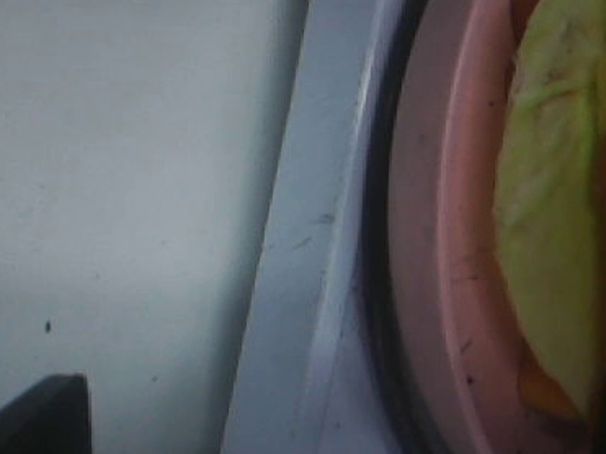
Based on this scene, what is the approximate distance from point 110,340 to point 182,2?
0.293 feet

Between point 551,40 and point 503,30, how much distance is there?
0.012m

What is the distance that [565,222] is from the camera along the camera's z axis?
197mm

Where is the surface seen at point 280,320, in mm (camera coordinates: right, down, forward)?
(-6, 23, 200)

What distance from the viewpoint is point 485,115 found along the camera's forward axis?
0.621ft

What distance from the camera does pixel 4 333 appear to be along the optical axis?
0.650 ft

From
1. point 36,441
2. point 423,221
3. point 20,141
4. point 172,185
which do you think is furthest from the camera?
point 172,185

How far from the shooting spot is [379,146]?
19.0 cm

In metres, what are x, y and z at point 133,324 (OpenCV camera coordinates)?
(-0.044, 0.025, 0.217)

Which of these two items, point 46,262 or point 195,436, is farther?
point 195,436

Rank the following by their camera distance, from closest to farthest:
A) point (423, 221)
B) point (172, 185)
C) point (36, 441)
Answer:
point (36, 441), point (423, 221), point (172, 185)

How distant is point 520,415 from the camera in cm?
21.6

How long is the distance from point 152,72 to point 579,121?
0.107m

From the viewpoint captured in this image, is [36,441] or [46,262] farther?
[46,262]

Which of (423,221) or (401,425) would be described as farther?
(401,425)

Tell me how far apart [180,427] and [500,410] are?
0.287 feet

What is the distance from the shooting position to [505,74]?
192mm

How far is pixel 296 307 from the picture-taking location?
19.6cm

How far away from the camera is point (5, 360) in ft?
0.653

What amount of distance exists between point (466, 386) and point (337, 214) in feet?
0.160

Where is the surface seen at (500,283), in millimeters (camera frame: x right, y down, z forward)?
(48, 14, 197)

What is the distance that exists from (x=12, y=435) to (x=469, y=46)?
0.344ft

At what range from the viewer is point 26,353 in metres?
0.202
